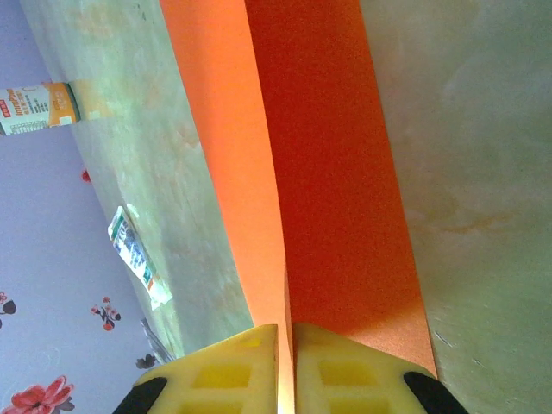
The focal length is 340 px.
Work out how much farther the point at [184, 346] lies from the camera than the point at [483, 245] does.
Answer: 32.7 cm.
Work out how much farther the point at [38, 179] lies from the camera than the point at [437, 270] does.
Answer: 53.1 cm.
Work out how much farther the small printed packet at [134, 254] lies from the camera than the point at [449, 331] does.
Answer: 32.7 cm.
